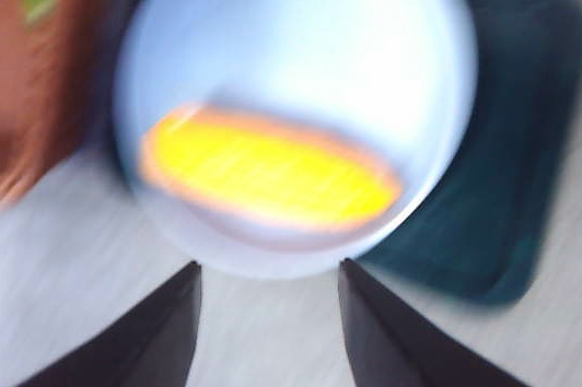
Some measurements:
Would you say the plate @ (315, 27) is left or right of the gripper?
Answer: Right, no doubt.
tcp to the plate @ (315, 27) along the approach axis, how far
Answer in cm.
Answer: Still 18.2 cm.
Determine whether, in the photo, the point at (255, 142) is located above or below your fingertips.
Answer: The point at (255, 142) appears above the fingertips in the photo.
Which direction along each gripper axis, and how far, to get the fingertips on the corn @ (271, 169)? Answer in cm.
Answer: You'd move 0.1 cm to the right, 2.2 cm down and 12.1 cm forward.
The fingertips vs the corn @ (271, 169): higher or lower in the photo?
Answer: In the photo, the fingertips appear lower than the corn @ (271, 169).
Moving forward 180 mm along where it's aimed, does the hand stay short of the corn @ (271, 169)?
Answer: No.
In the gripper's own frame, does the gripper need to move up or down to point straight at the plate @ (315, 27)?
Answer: Go up.
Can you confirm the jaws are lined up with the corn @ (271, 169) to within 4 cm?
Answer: Yes.
